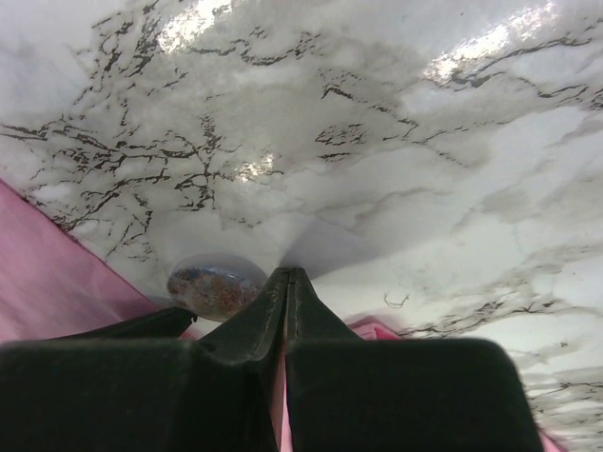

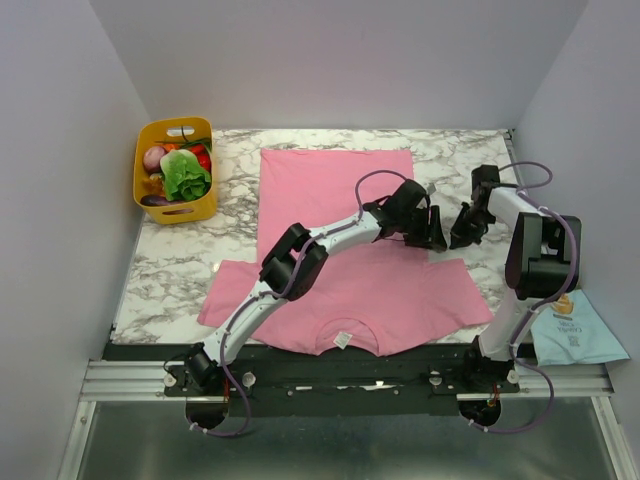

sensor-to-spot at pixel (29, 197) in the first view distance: 141 mm
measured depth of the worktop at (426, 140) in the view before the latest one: 107 mm
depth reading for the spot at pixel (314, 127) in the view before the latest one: 109 mm
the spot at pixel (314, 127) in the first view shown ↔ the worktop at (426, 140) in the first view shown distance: 33 mm
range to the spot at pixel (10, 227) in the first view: 148 mm
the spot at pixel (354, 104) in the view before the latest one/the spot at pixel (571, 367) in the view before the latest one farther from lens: the spot at pixel (571, 367) in the view before the latest one
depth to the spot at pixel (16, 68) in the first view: 108 mm
